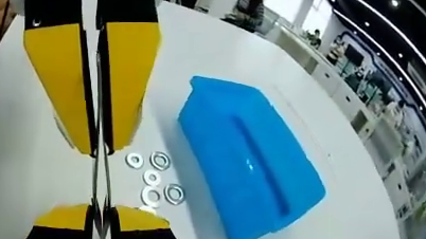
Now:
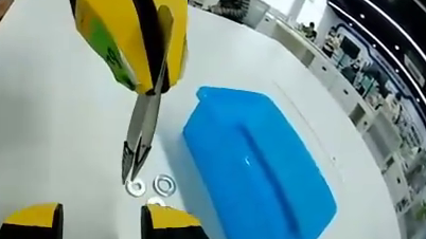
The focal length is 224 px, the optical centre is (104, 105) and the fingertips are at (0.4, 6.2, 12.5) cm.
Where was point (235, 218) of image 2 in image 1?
[225, 191]
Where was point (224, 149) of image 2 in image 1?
[217, 135]
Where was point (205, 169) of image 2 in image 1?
[197, 149]
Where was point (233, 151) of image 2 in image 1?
[226, 137]
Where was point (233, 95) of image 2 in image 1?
[225, 86]
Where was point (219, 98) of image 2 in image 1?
[212, 88]
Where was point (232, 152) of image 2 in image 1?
[225, 138]
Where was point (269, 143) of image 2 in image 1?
[261, 132]
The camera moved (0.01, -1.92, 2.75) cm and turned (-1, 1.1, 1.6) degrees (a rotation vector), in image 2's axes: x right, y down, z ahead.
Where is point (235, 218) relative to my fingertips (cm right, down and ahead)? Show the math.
Match in image 1: (225, 191)
Lens distortion: too large to triangulate
Depth by eye ≈ 13.2 cm
Right of the camera ≈ 10.0 cm
Down from the camera ≈ 8.6 cm
Offset = (right, down, depth) - fingertips = (10.0, 8.6, 13.2) - (0.4, 6.2, 12.5) = (9.6, 2.4, 0.7) cm
Between the fingers? no
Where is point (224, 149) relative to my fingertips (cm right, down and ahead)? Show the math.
Match in image 1: (217, 135)
Lens distortion: too large to triangulate
Depth by eye ≈ 15.6 cm
Right of the camera ≈ 9.5 cm
Down from the camera ≈ 3.5 cm
Offset = (right, down, depth) - fingertips = (9.5, 3.5, 15.6) - (0.4, 6.2, 12.5) = (9.1, -2.7, 3.1) cm
Between the fingers? no
